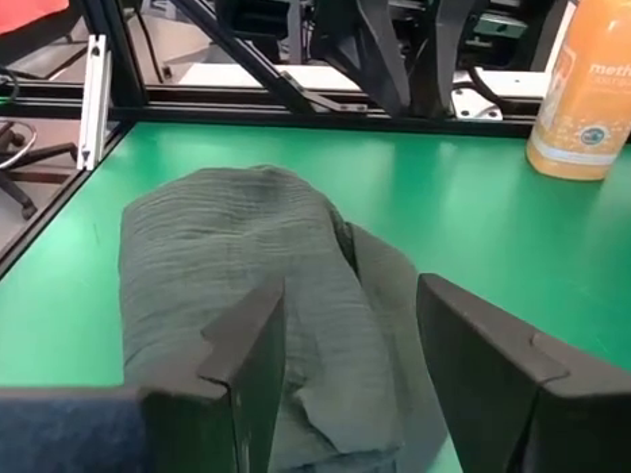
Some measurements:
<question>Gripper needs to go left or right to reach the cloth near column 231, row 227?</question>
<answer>Left</answer>
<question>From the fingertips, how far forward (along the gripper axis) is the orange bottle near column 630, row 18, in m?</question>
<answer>0.280 m</answer>
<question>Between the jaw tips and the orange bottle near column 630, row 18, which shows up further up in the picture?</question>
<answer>The orange bottle near column 630, row 18</answer>
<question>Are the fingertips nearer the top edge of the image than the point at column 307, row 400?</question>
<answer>Yes</answer>
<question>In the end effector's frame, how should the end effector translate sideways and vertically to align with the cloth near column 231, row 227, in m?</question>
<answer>Left: 0.058 m / down: 0.044 m</answer>
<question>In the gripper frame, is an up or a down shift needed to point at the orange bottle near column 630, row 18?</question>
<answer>Up</answer>
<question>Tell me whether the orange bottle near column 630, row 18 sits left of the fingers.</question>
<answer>No</answer>
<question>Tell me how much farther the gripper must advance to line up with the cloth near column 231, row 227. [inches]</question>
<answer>6.7 in</answer>
